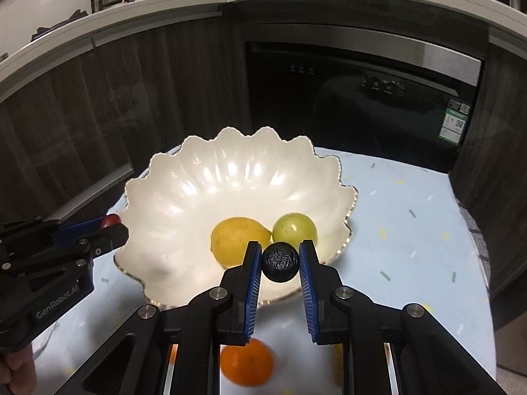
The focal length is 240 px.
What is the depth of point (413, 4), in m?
0.271
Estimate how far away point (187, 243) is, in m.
0.273
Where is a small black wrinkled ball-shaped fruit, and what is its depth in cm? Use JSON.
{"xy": [281, 262], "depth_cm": 11.0}
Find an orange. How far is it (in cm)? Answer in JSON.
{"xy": [246, 361], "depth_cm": 14.8}
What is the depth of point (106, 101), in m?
0.407
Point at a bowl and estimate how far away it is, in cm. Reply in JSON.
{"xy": [184, 189], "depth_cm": 32.8}
